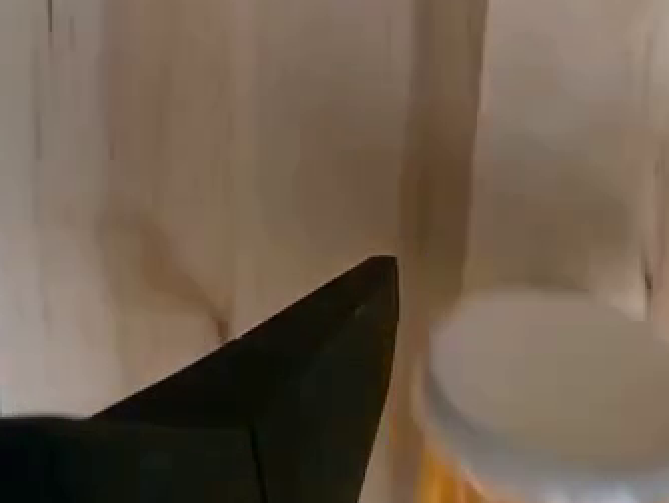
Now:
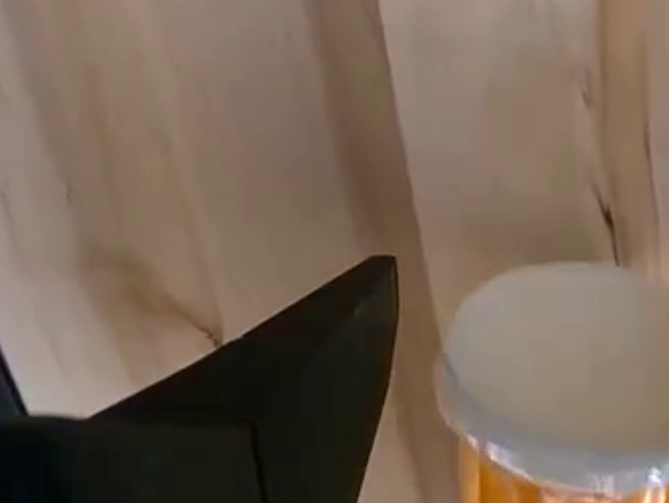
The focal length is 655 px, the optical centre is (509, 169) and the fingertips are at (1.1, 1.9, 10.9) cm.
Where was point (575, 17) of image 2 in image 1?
[667, 89]
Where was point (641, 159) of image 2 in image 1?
out of view
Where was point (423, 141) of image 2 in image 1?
[492, 169]
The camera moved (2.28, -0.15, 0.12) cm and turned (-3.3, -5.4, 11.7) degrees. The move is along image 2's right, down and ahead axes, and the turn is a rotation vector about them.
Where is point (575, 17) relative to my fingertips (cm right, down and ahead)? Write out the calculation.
Match in image 1: (667, 89)
Lens distortion: small
Corrected for the turn = (667, 89) rotated by (3.3, 5.4, -11.7) degrees = (711, 10)
Disparity in x = 711 - 575 = 136 px
Pixels from centre = 711 - 509 = 202 px
Depth = (focal length · move right - pixels from centre · move ahead) / disparity = (655 · 2.28 - 202 · 0.12) / 136 = (1493.4 - 24.24) / 136 = 1469.16 / 136 = 10.8 cm
Right of the camera = (x - centre x) · depth / focal length = (575 - 509) · 10.8 / 655 = 1.1 cm
Down from the camera = (y - centre y) · depth / focal length = (17 - 169) · 10.8 / 655 = -2.5 cm
Offset = (right, down, depth) - fingertips = (1.1, -2.5, 10.8) - (1.1, 1.9, 10.9) = (0.0, -4.4, -0.1) cm
Would closing now pinch that exact spot? no
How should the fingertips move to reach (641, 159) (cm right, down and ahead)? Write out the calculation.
Match in image 1: out of view, so can't triangulate
Depth by eye ≈ 11.6 cm
Right of the camera = (x - centre x) · depth / focal length = (641 - 509) · 11.6 / 655 = 2.3 cm
Down from the camera = (y - centre y) · depth / focal length = (159 - 169) · 11.6 / 655 = -0.2 cm
Offset = (right, down, depth) - fingertips = (2.3, -0.2, 11.6) - (1.1, 1.9, 10.9) = (1.2, -2.1, 0.7) cm
Would closing now pinch that exact spot? maybe
